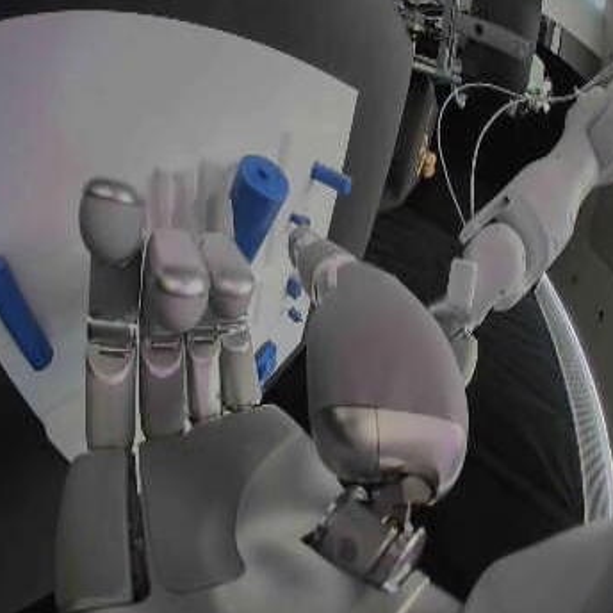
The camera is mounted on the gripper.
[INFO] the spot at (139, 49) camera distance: 0.064 meters
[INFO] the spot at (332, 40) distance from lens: 0.180 meters
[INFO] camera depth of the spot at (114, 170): 0.082 meters
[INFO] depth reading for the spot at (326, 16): 0.159 meters
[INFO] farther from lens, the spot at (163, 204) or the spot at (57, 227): The spot at (163, 204)
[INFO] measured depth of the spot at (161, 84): 0.082 meters
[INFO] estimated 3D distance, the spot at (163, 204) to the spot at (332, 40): 0.212 meters
